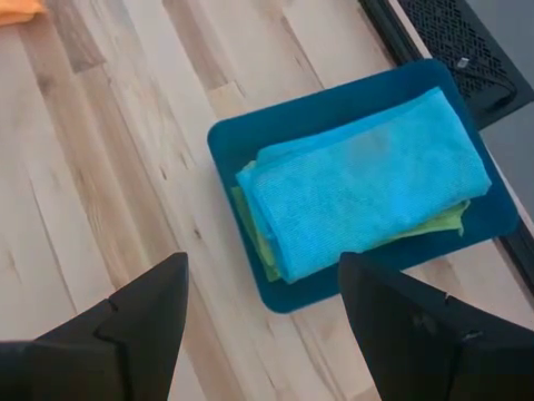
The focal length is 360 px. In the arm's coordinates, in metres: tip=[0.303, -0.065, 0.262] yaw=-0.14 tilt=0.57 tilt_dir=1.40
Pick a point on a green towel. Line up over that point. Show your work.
Green towel: at (256, 241)
Where the gripper would land: (236, 274)
Gap right in the image ≈ 0.017 m
Gap up in the image ≈ 0.031 m
Image right, in the arm's axes = (cos(yaw), sin(yaw)) = (cos(-0.14), sin(-0.14)) = (0.990, -0.140)
Image up, in the arm's axes = (-sin(yaw), cos(yaw)) = (0.140, 0.990)
Move = gap right × image right + gap up × image up = 0.017 × (0.990, -0.140) + 0.031 × (0.140, 0.990) = (0.021, 0.028) m
Target = tip + move = (0.303, -0.065) + (0.021, 0.028) = (0.324, -0.037) m
Length of the move = √(0.021² + 0.028²) = 0.035 m
Lined up already (within 0.02 m)? 0.035 ≥ 0.02, so no
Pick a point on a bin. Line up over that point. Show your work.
Bin: at (235, 140)
Where the gripper would land: (236, 274)
Gap right in the image ≈ -0.003 m
Gap up in the image ≈ 0.127 m
Image right, in the arm's axes = (cos(yaw), sin(yaw)) = (cos(-0.14), sin(-0.14)) = (0.990, -0.140)
Image up, in the arm's axes = (-sin(yaw), cos(yaw)) = (0.140, 0.990)
Move = gap right × image right + gap up × image up = -0.003 × (0.990, -0.140) + 0.127 × (0.140, 0.990) = (0.015, 0.126) m
Target = tip + move = (0.303, -0.065) + (0.015, 0.126) = (0.318, 0.061) m
Length of the move = √(0.015² + 0.126²) = 0.127 m
Lined up already (within 0.02 m)? 0.127 ≥ 0.02, so no
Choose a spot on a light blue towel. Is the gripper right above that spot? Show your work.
Light blue towel: at (362, 183)
Where the gripper would land: (236, 274)
Gap right in the image ≈ 0.108 m
Gap up in the image ≈ 0.078 m
Image right, in the arm's axes = (cos(yaw), sin(yaw)) = (cos(-0.14), sin(-0.14)) = (0.990, -0.140)
Image up, in the arm's axes = (-sin(yaw), cos(yaw)) = (0.140, 0.990)
Move = gap right × image right + gap up × image up = 0.108 × (0.990, -0.140) + 0.078 × (0.140, 0.990) = (0.118, 0.062) m
Target = tip + move = (0.303, -0.065) + (0.118, 0.062) = (0.421, -0.003) m
Length of the move = √(0.118² + 0.062²) = 0.133 m
Lined up (within 0.02 m)? 0.133 ≥ 0.02, so no
